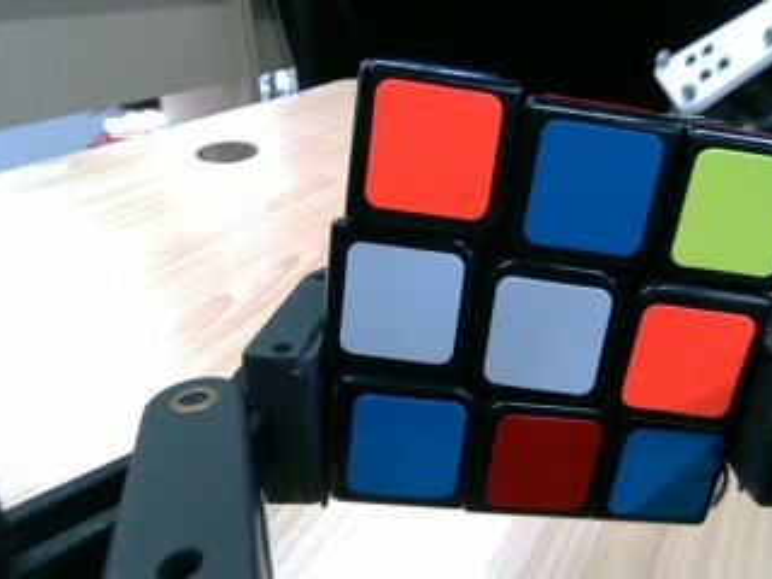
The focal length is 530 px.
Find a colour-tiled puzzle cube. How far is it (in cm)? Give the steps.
Pixel: (563, 235)
Edges: (329, 271), (756, 350)
Size in the image = √((756 − 329)² + (350 − 271)²) = 434 px
Actual size ≈ 6.4 cm
Depth = focal length × actual size ÷ size in the image = 530 × 6.4 ÷ 434 = 7.8 cm
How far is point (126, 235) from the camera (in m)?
0.32
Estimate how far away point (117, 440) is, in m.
0.20
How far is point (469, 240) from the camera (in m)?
0.07
